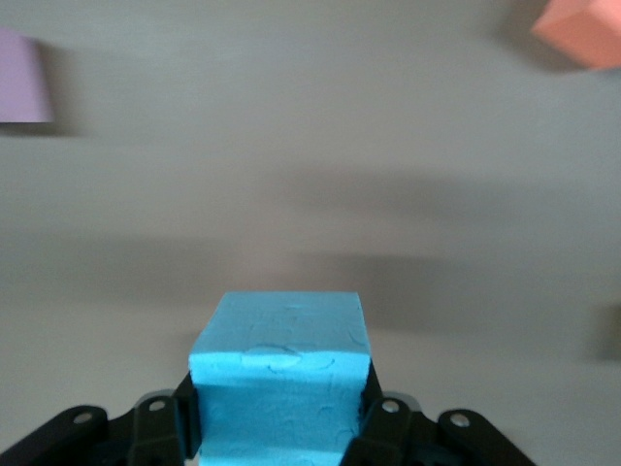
Is the point at (588, 284) or the point at (195, 125) the nearer one? Tell me briefly.
Answer: The nearer one is the point at (195, 125).
Depth of the point at (27, 316) from the viewer? Tell me briefly.
Answer: Maybe 34 cm.
Along the viewing direction, how far away is the point at (603, 90)? Tell me briefly.
Answer: I'd estimate 29 cm.
What's the camera depth reading for the point at (55, 451)? Tell me briefly.
Answer: The camera is 9 cm from the point at (55, 451).
Does the point at (430, 36) sit beyond the 41 cm mark from the camera? Return a boolean.
Answer: False
